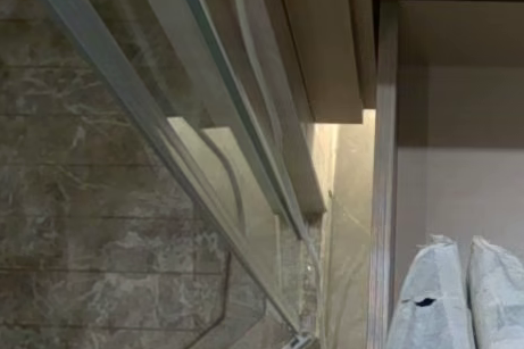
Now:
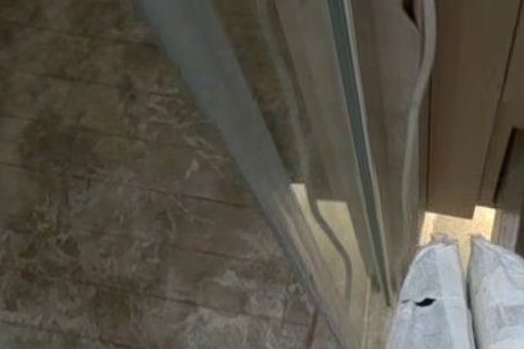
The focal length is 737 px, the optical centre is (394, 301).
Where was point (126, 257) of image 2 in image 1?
[22, 236]
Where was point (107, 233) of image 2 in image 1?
out of view
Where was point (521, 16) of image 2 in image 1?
out of view
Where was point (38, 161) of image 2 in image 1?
out of view
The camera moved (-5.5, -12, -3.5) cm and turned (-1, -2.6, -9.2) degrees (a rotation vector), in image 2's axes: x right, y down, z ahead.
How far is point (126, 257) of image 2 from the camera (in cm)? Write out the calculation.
In image 1: (22, 236)
Lens distortion: small
Corrected for the turn = (22, 236) rotated by (1, 2.6, 9.2) degrees = (78, 170)
Disparity in y = 170 − 257 = -87 px
Pixels from centre = 170 − 301 = -131 px
Depth = (focal length × move down − pixels from centre × move ahead) / disparity = (737 × (-12) − (-131) × (-3.5)) / (-87) = (-8844 − 458.5) / (-87) = -9302.5 / (-87) = 106.9 cm
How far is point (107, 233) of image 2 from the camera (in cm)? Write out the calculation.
In image 1: out of view, so can't triangulate
Estimated depth ≈ 106.2 cm
